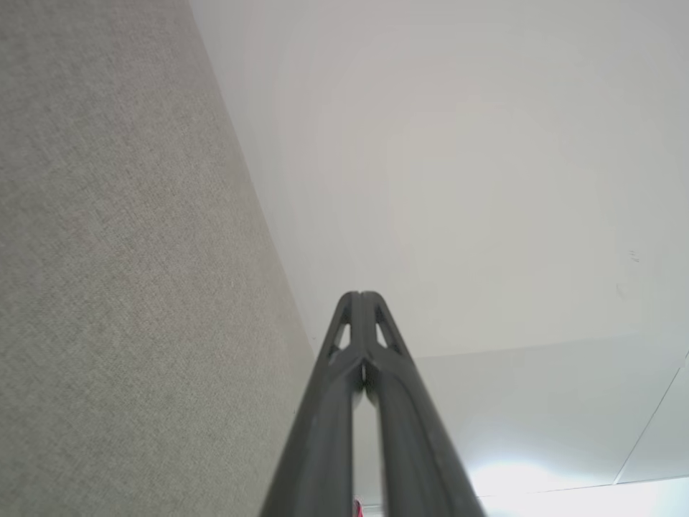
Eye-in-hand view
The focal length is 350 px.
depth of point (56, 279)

15.8 cm

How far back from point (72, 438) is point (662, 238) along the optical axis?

39.8 cm

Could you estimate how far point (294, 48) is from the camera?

47.9 cm

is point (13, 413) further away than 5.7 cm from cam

Yes

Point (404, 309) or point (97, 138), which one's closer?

Point (97, 138)

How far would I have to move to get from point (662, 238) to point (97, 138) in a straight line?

76.8 cm

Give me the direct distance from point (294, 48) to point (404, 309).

53.3 cm

